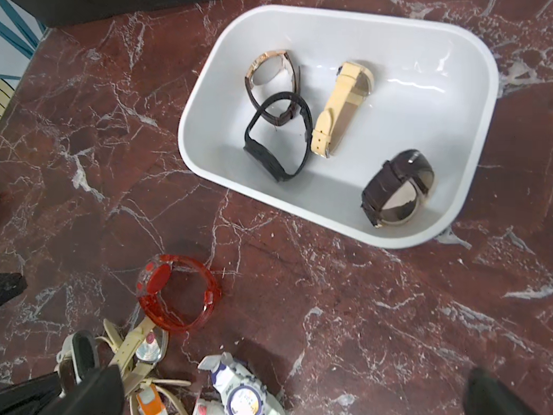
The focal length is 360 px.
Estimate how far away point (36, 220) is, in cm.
45.7
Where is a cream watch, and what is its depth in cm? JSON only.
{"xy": [343, 110], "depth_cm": 33.2}
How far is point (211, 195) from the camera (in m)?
0.376
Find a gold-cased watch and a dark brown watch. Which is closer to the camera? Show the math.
Gold-cased watch: at (270, 69), depth ≈ 37.1 cm
Dark brown watch: at (397, 187), depth ≈ 25.3 cm
Depths: 25.3 < 37.1
Closer to the camera: dark brown watch
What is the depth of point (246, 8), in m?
0.438
